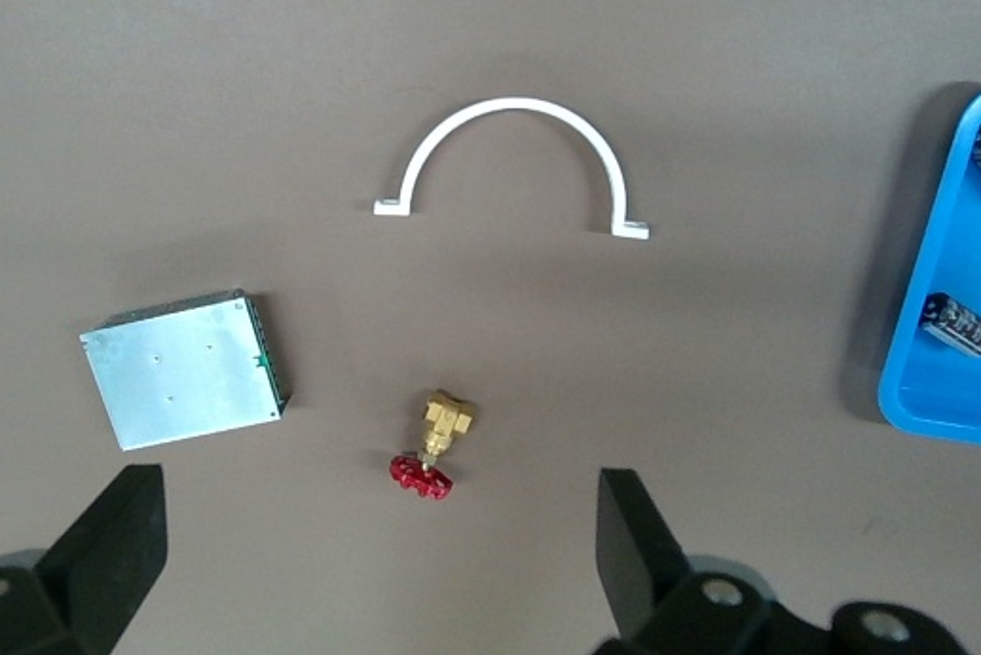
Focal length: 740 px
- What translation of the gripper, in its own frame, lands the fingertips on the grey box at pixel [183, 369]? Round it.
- Left by 17 centimetres; down by 7 centimetres; forward by 37 centimetres.
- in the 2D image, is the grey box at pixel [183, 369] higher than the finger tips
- Yes.
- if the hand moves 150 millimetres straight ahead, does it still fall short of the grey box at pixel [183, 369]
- Yes.
